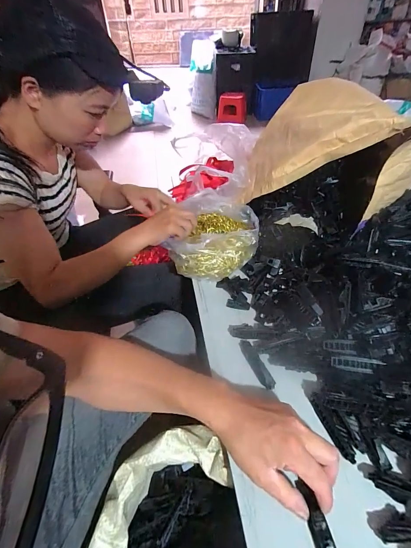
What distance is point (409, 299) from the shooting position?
1.445ft

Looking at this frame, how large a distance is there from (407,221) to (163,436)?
1.845 ft

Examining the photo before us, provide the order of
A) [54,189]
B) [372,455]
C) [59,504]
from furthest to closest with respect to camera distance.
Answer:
[54,189], [59,504], [372,455]

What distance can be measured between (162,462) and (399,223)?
56.8cm

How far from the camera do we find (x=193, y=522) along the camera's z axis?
1.562 feet

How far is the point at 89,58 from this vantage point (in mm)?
412

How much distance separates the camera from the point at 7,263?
513 mm

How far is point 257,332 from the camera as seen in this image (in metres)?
0.485

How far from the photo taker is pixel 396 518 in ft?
1.088

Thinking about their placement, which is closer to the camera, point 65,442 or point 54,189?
point 65,442

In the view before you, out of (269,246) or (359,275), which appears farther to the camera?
(269,246)

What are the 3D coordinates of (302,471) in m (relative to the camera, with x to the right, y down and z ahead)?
(0.103, 0.200, 0.317)

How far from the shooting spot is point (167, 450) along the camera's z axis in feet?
1.423

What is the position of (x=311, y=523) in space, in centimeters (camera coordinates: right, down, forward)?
(11.3, 25.7, 32.7)

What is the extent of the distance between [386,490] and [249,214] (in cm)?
46.1

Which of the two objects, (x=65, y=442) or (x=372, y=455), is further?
(x=65, y=442)

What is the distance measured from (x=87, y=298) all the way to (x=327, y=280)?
576 mm

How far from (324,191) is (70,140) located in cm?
54.4

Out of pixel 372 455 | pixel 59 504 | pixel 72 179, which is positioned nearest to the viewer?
pixel 372 455

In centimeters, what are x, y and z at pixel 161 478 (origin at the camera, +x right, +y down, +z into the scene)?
(-7.3, 34.0, 52.9)

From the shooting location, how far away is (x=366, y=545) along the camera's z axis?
32.4cm

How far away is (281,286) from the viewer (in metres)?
0.552

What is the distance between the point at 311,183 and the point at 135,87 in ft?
1.388
